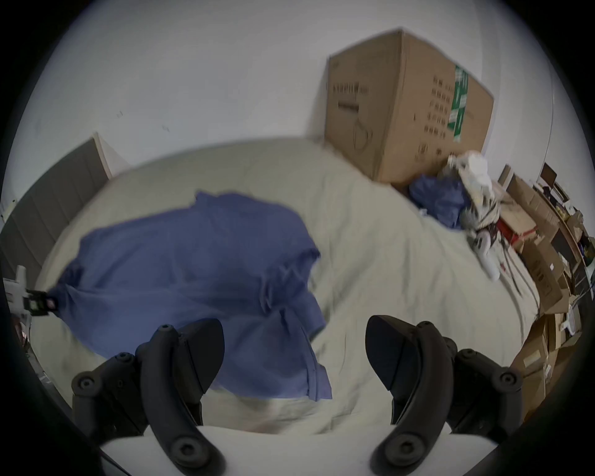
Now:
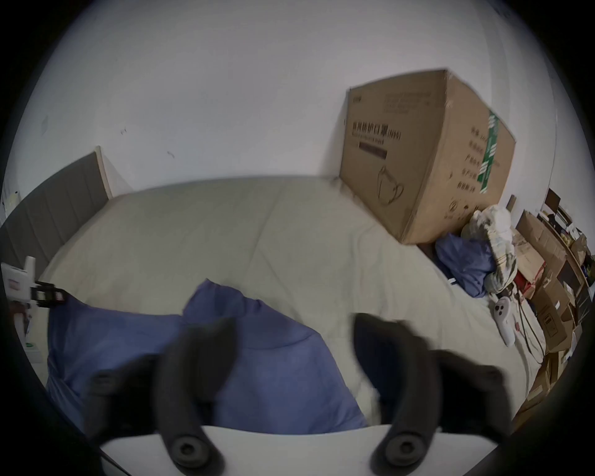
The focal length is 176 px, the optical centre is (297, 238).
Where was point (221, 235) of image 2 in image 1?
[212, 181]
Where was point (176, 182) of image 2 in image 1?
[172, 153]
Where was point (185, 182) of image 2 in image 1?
[180, 152]
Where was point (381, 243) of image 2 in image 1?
[353, 181]
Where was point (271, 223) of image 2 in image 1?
[255, 169]
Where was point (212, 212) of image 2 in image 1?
[205, 168]
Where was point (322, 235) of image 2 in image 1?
[298, 175]
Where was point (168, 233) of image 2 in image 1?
[167, 187]
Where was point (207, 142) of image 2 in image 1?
[199, 113]
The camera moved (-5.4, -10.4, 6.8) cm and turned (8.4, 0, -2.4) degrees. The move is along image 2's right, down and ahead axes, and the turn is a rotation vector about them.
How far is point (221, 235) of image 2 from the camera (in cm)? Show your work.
In image 1: (212, 181)
Lens distortion: too large to triangulate
Depth by eye ≈ 42.8 cm
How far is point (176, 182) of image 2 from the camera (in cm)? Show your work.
In image 1: (172, 153)
Lens distortion: too large to triangulate
Depth by eye ≈ 80.8 cm
